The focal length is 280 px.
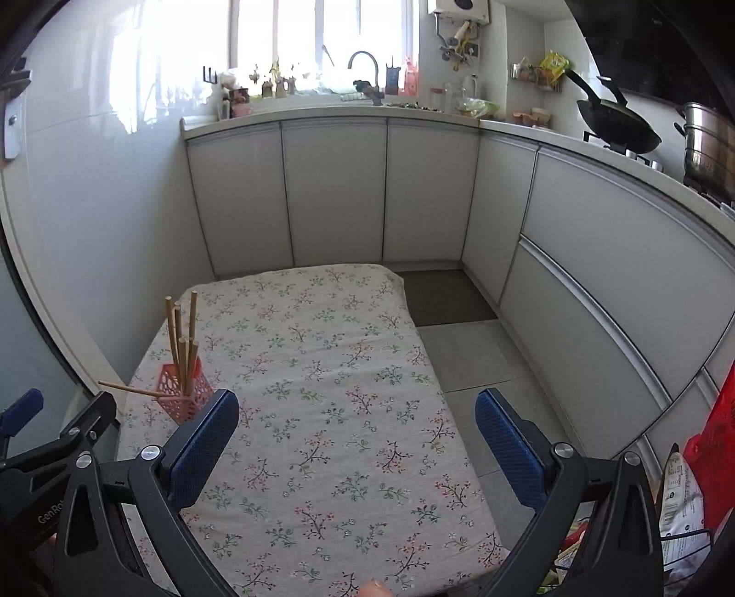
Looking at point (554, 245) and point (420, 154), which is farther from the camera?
point (420, 154)

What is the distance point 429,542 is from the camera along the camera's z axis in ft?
0.897

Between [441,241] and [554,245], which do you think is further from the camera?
[441,241]

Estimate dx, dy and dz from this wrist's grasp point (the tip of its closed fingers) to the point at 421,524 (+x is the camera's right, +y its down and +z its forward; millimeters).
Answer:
(85, 256, 166)

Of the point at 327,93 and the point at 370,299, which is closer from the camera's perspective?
the point at 370,299

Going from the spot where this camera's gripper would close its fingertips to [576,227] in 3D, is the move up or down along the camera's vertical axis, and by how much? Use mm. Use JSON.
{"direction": "up", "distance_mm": 259}

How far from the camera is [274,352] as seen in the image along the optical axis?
0.550 m

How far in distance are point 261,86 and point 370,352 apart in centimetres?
156.9

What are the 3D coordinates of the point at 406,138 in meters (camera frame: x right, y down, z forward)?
(0.185, -0.672, 0.946)

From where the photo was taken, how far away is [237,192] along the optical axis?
1.000 metres

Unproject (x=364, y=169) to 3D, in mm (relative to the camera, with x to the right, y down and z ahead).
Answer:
(20, -552, 1013)

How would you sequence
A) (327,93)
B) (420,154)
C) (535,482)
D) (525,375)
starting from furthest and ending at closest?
(327,93), (420,154), (525,375), (535,482)

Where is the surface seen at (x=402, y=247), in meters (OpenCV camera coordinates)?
(0.197, -0.284, 1.255)

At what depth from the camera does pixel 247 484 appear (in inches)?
13.16

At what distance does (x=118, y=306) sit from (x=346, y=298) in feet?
2.026

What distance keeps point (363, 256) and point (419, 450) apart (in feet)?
3.241

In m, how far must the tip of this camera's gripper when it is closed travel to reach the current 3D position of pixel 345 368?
0.394

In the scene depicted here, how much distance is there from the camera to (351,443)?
40.0 centimetres

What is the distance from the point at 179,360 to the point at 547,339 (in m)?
0.932

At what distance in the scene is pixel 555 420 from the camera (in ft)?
2.340

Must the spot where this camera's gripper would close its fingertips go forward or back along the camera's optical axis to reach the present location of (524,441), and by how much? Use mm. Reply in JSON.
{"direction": "back", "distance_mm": 55}

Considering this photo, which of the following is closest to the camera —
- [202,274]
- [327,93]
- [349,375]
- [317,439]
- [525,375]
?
[317,439]

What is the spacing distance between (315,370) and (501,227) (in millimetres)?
867

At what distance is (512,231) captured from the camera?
2.875 ft

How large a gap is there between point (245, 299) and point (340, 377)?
0.349 meters

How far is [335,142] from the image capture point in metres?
0.931

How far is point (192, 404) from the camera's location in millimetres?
351
